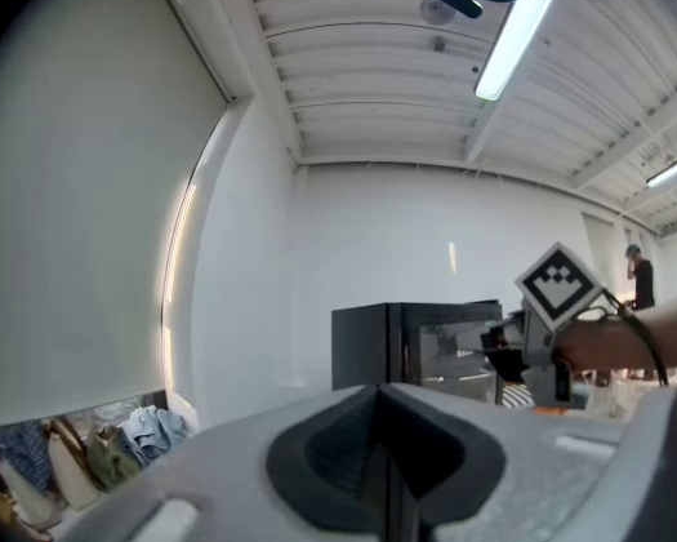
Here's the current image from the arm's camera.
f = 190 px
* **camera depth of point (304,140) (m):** 2.0
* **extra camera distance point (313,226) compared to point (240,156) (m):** 0.8
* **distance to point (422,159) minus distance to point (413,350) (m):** 1.6
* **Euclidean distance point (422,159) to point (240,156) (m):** 1.8
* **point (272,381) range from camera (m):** 1.5
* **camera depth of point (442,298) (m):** 1.7
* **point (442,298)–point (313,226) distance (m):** 1.5
